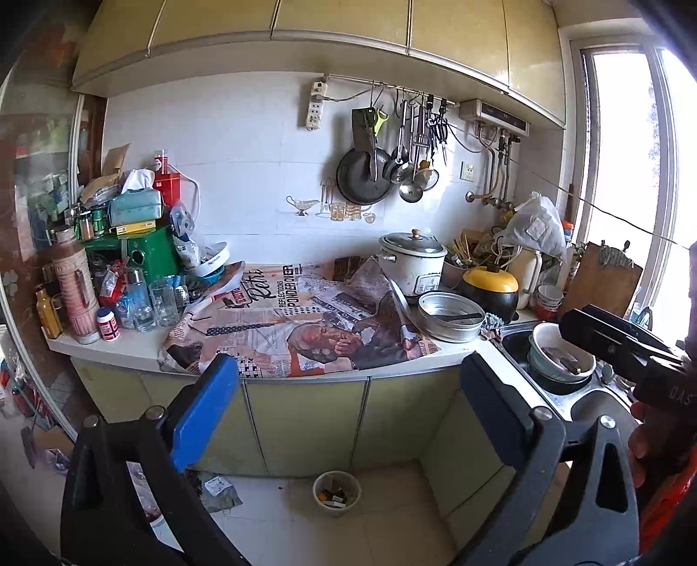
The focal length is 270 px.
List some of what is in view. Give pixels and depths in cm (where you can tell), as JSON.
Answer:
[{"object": "counter", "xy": [131, 348], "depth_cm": 52.2}, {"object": "printed newspaper sheet", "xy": [305, 322], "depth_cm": 76.5}, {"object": "rice cooker", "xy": [412, 266], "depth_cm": 85.3}, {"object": "yellow-lidded pot", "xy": [490, 288], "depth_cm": 82.9}, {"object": "metal pot", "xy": [451, 316]}, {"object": "small round bin", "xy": [336, 493], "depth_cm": 79.3}]

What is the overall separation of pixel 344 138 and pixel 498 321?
33.52 inches

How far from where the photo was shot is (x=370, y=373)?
0.642 metres

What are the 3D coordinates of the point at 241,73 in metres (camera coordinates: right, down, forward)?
(-0.403, -0.778, 0.719)

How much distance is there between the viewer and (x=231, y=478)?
841 millimetres

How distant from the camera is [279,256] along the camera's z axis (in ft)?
3.456

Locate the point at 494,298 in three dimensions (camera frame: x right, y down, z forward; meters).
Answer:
(0.494, 0.058, 0.823)

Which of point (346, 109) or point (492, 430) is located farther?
point (346, 109)

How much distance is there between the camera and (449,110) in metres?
0.920

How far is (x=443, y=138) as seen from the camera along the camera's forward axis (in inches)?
35.09

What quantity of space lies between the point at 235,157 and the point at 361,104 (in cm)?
51.8

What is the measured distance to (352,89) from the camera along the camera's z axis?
820 mm

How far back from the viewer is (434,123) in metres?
0.865

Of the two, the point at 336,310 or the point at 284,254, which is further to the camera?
the point at 284,254

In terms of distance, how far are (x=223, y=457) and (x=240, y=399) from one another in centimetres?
39.2

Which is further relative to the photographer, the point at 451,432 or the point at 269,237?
the point at 269,237

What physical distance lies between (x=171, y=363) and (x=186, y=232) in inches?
17.30

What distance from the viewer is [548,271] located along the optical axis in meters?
0.901
